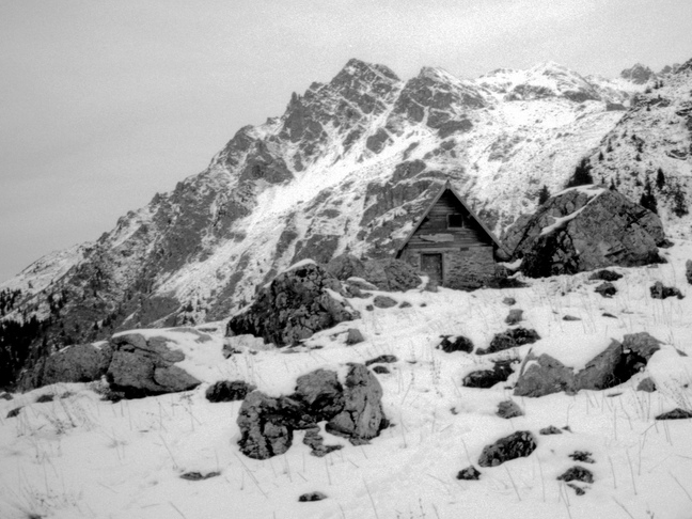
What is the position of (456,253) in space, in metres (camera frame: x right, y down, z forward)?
(5.71, -0.29, 25.47)

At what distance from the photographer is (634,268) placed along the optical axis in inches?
548

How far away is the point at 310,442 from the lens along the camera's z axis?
6807 millimetres

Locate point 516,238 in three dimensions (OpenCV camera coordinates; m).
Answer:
(8.12, -0.98, 23.22)

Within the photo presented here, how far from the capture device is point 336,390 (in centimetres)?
739

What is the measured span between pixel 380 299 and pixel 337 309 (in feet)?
5.49

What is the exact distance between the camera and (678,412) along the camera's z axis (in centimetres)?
568

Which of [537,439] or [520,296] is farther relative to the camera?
[520,296]

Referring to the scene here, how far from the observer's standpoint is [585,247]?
15.7m

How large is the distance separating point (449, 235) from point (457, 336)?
56.4ft

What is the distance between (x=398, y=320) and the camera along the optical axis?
12.2m

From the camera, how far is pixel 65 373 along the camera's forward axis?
34.6ft

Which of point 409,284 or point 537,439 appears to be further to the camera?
point 409,284

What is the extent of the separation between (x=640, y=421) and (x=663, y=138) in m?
75.9

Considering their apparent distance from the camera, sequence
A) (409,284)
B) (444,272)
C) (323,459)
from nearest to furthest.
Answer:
(323,459) < (409,284) < (444,272)

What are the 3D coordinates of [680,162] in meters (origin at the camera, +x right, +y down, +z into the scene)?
(43.55, -12.56, 60.72)

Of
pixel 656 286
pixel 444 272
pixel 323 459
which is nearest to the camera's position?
pixel 323 459

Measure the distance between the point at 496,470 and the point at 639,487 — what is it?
4.72 feet

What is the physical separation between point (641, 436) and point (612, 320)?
15.3ft

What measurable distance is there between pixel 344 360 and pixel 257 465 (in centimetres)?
333

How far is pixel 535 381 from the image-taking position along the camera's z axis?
7.21m

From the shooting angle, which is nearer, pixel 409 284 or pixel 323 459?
pixel 323 459

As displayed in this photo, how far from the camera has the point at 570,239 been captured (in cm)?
1602
